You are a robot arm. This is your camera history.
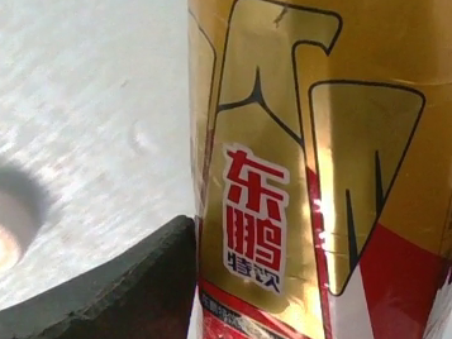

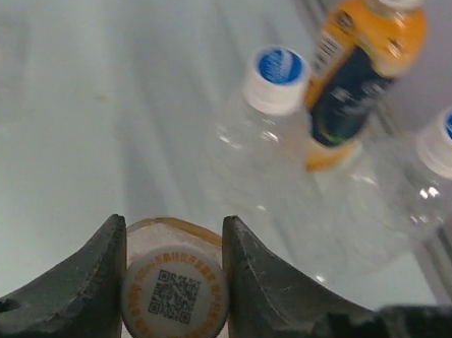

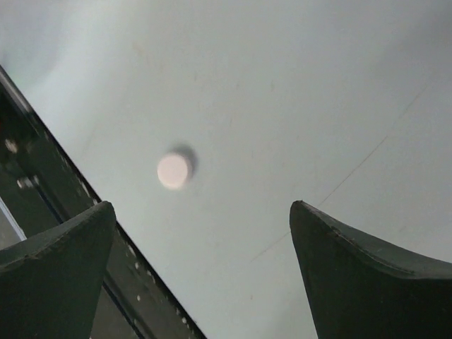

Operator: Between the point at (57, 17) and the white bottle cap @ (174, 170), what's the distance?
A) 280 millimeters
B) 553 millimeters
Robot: A) 280 millimeters
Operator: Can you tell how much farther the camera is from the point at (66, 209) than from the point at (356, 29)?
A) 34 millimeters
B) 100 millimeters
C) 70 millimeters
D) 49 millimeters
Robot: C) 70 millimeters
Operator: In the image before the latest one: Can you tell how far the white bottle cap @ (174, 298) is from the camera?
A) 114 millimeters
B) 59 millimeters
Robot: A) 114 millimeters
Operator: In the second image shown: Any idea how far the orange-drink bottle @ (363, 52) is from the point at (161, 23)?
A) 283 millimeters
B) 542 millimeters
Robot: A) 283 millimeters
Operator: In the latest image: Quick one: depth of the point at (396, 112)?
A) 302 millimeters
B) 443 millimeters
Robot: A) 302 millimeters
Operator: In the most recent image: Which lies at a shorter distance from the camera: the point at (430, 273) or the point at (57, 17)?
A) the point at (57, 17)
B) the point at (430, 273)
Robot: B) the point at (430, 273)
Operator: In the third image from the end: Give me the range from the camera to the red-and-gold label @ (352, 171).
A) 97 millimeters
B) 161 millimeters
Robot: A) 97 millimeters
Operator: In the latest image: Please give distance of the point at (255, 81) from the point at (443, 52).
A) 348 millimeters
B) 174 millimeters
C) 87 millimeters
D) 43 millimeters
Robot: B) 174 millimeters
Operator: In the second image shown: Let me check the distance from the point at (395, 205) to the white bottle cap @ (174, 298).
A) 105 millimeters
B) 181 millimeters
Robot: B) 181 millimeters
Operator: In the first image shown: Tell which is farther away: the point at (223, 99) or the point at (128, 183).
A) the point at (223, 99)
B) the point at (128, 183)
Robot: B) the point at (128, 183)
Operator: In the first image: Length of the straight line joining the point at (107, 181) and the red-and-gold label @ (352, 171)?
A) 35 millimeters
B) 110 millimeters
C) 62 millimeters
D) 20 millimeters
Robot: B) 110 millimeters
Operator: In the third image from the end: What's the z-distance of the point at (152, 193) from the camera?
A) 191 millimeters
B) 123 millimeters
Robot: A) 191 millimeters
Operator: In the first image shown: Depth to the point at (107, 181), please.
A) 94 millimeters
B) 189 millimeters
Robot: B) 189 millimeters
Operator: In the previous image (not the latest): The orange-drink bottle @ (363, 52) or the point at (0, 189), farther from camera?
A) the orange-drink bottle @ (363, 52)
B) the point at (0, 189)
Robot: B) the point at (0, 189)
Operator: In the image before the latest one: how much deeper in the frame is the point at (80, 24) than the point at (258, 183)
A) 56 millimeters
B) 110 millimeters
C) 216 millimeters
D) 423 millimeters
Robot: C) 216 millimeters
